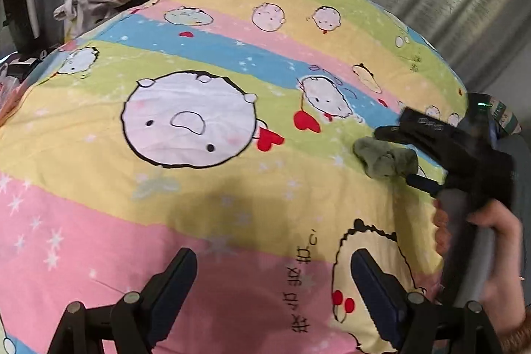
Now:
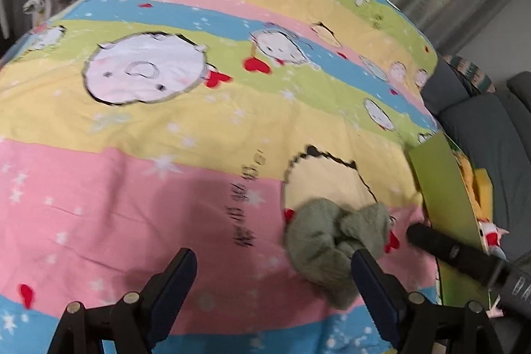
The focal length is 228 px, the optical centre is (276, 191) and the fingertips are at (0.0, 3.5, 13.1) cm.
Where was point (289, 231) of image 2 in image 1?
[338, 314]
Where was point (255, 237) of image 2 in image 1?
[308, 323]
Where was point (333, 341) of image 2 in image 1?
out of view
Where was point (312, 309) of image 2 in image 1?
out of view
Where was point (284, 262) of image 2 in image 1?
[333, 345]
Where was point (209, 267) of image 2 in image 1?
[266, 352]
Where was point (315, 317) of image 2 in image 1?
out of view
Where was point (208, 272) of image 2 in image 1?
out of view
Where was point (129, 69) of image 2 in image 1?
[174, 119]
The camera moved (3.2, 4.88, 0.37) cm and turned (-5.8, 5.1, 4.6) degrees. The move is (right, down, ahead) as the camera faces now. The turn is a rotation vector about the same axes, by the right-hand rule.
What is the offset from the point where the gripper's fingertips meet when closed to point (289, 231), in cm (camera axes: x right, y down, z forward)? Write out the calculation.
Same point in image 1: (338, 314)
Lens distortion: too large to triangulate
Depth by eye: about 17.1 cm
Right of the camera = (x - centre x) * depth / focal length = (289 - 276) * 17.1 / 228 = 1.0 cm
Down from the camera = (y - centre y) * depth / focal length = (231 - 191) * 17.1 / 228 = 3.0 cm
From the fingertips = (right, down, depth) - fingertips = (1.0, 3.0, 17.1) - (0.0, 3.5, 13.1) = (1.0, -0.5, 4.0) cm
Would closing now pinch that exact spot? no
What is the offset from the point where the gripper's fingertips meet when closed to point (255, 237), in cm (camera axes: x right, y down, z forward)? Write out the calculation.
Same point in image 1: (308, 323)
Lens distortion: too large to triangulate
Depth by eye: about 15.8 cm
Right of the camera = (x - centre x) * depth / focal length = (255 - 276) * 15.8 / 228 = -1.5 cm
Down from the camera = (y - centre y) * depth / focal length = (237 - 191) * 15.8 / 228 = 3.2 cm
From the fingertips = (right, down, depth) - fingertips = (-1.5, 3.2, 15.8) - (0.0, 3.5, 13.1) = (-1.5, -0.3, 2.7) cm
Would closing now pinch that exact spot? no
